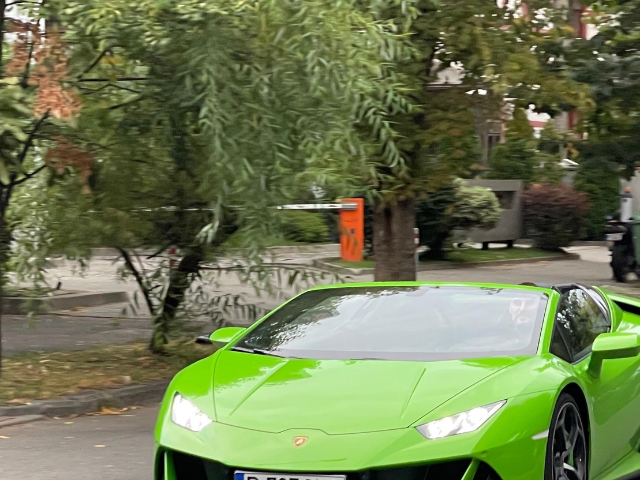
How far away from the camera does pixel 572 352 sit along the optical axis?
30.0 ft

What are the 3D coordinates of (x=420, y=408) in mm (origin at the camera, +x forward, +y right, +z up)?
(8153, 453, -763)

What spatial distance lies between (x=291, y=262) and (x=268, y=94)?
196 centimetres

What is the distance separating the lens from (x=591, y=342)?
9.51 meters

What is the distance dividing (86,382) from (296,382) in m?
7.13

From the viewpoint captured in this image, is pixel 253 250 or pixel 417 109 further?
pixel 417 109

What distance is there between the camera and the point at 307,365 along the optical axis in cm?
886

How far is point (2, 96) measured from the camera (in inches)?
524

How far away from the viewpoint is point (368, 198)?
1796cm

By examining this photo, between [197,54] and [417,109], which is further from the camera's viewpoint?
[417,109]

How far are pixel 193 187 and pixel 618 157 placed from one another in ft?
63.7

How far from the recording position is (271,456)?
8.04 m

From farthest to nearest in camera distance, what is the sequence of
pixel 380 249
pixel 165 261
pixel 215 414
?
pixel 380 249 → pixel 165 261 → pixel 215 414

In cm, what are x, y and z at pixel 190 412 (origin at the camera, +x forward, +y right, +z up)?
(852, -62, -82)

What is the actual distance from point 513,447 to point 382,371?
32.8 inches

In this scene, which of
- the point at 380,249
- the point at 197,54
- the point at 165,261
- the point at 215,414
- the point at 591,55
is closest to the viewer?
the point at 215,414

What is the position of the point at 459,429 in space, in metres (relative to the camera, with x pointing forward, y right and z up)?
(8.02, 0.62, -0.84)

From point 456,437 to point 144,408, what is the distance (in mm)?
7093

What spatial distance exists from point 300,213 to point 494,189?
30.1m

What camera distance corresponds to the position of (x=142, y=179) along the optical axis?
1581 centimetres

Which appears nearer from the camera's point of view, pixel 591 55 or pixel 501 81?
pixel 501 81

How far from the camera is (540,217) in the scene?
149 ft

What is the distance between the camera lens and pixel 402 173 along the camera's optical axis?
1891cm
